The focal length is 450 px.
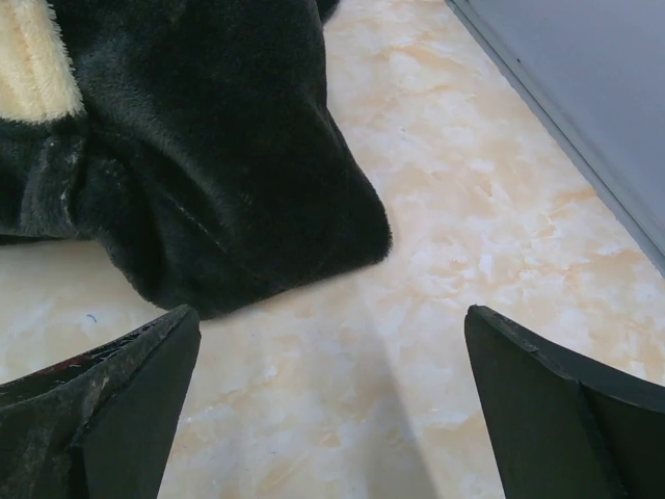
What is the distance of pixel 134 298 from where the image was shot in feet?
0.76

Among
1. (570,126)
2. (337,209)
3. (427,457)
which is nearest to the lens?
(427,457)

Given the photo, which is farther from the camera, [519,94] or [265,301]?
[519,94]

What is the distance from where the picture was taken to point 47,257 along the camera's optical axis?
0.801 feet

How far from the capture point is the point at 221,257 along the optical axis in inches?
7.70

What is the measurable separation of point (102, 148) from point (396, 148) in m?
0.19

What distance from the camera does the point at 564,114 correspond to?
342 millimetres

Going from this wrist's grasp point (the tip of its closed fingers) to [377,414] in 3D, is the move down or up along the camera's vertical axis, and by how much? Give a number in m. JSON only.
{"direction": "down", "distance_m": 0.054}

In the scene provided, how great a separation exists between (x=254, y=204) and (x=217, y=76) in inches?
2.05

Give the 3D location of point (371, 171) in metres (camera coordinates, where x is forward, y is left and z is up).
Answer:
(0.293, -0.026, 0.051)

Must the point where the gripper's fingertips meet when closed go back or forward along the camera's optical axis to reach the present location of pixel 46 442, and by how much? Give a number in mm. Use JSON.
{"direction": "back", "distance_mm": 77}

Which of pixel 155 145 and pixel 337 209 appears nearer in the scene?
pixel 155 145

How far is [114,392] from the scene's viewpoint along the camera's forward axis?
0.307ft

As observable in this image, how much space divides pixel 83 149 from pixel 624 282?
279 mm

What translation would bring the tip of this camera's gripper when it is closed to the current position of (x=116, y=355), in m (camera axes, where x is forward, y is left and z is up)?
(-0.048, 0.049, -0.002)

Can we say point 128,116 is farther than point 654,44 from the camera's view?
No

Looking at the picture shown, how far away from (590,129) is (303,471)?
0.32 metres

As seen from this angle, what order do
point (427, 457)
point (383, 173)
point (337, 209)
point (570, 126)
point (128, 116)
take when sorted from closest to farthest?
1. point (128, 116)
2. point (427, 457)
3. point (337, 209)
4. point (383, 173)
5. point (570, 126)

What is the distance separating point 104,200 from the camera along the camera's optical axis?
0.555 ft

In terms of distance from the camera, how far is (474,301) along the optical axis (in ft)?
0.78

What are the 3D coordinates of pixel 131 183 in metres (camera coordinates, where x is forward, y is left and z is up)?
(0.177, 0.078, 0.026)

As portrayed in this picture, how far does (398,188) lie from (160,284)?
157 mm

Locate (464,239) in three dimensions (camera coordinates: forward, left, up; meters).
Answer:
(0.264, -0.079, 0.006)

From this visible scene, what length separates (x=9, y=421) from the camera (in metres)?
0.07

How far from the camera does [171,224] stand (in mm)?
186

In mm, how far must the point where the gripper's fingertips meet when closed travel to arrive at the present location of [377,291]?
95

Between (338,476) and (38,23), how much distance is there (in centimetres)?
20.4
